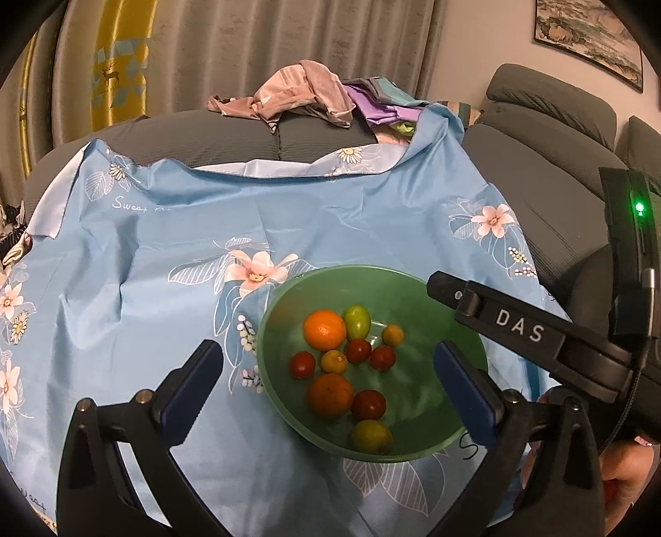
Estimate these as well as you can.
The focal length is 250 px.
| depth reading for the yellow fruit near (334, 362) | 0.24m |
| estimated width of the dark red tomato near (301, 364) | 0.03m |
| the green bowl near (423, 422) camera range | 0.21m |
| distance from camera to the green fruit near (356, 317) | 0.29m |
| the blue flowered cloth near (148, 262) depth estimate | 0.32m |
